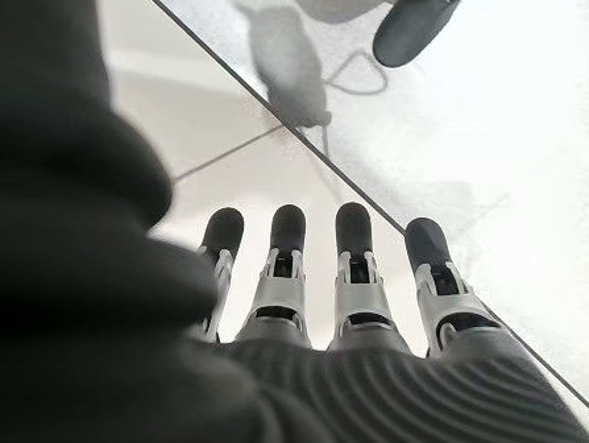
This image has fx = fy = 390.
From the viewpoint of this photo, the pale floor at 588,170 is 20.4 in away.
Point 398,52 is farther from the camera than point 48,210 by 17.7 in.
The straight-line distance between point 340,361 and the pale floor at 588,170 is 23.3 in.
